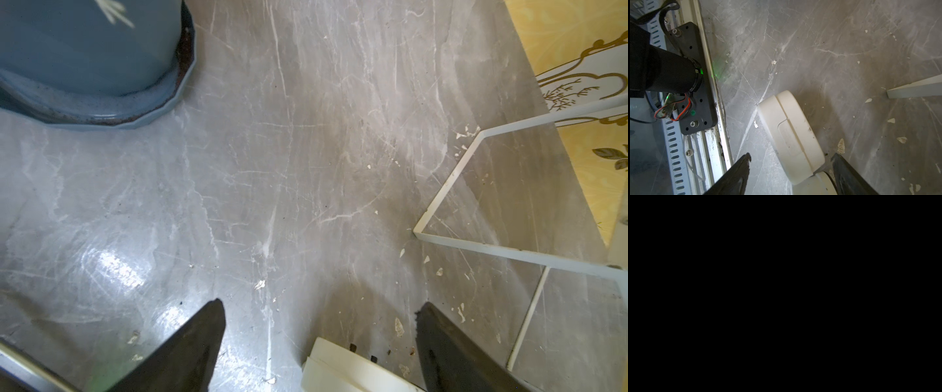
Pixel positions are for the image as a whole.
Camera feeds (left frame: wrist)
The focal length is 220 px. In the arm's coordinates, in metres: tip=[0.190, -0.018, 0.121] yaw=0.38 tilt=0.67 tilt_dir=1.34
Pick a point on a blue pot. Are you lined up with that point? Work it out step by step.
Blue pot: at (86, 61)
Where the gripper would land if it went straight down: (263, 257)
Gap right in the picture ≈ -0.105 m
Gap up in the picture ≈ 0.115 m
Picture right, in the arm's axes = (cos(yaw), sin(yaw)) = (cos(0.38), sin(0.38)) = (0.929, 0.371)
Picture up, in the arm's axes = (-sin(yaw), cos(yaw)) = (-0.371, 0.929)
Move = gap right * picture right + gap up * picture up = -0.105 * (0.929, 0.371) + 0.115 * (-0.371, 0.929) = (-0.140, 0.068) m
New position = tip + move = (0.190, -0.018) + (-0.140, 0.068) = (0.050, 0.050) m
Distance to move = sqrt((-0.140)^2 + 0.068^2) = 0.156 m
Lined up (within 0.02 m)? 0.156 >= 0.02, so no
